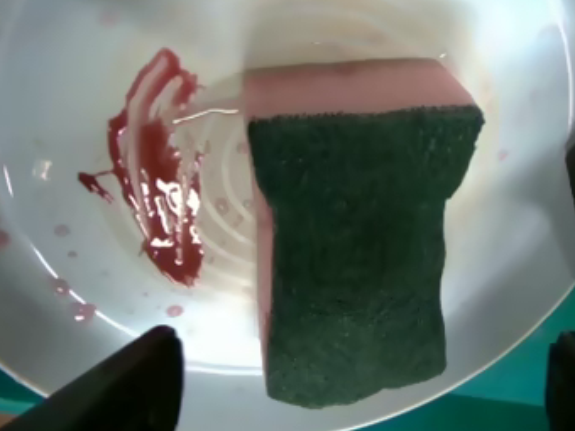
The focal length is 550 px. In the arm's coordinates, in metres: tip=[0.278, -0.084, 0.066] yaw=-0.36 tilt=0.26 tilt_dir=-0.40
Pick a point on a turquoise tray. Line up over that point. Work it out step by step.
Turquoise tray: pixel (489, 420)
Where the gripper would land: (317, 226)
Gap right in the image ≈ 0.074 m
Gap up in the image ≈ -0.127 m
Image right, in the arm's axes = (cos(yaw), sin(yaw)) = (cos(-0.36), sin(-0.36)) = (0.936, -0.352)
Image up, in the arm's axes = (-sin(yaw), cos(yaw)) = (0.352, 0.936)
Move = gap right * image right + gap up * image up = 0.074 * (0.936, -0.352) + (-0.127) * (0.352, 0.936) = (0.025, -0.145) m
New position = tip + move = (0.278, -0.084) + (0.025, -0.145) = (0.303, -0.229) m
Distance to move = sqrt(0.025^2 + (-0.145)^2) = 0.147 m
Lined up before the move (within 0.02 m)? 0.147 >= 0.02, so no
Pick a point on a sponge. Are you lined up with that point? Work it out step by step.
Sponge: pixel (366, 125)
Where the gripper would land: (317, 226)
Gap right in the image ≈ 0.012 m
Gap up in the image ≈ 0.025 m
Image right, in the arm's axes = (cos(yaw), sin(yaw)) = (cos(-0.36), sin(-0.36)) = (0.936, -0.352)
Image up, in the arm's axes = (-sin(yaw), cos(yaw)) = (0.352, 0.936)
Move = gap right * image right + gap up * image up = 0.012 * (0.936, -0.352) + 0.025 * (0.352, 0.936) = (0.020, 0.019) m
New position = tip + move = (0.278, -0.084) + (0.020, 0.019) = (0.298, -0.065) m
Distance to move = sqrt(0.020^2 + 0.019^2) = 0.028 m
Lined up (within 0.02 m)? 0.028 >= 0.02, so no
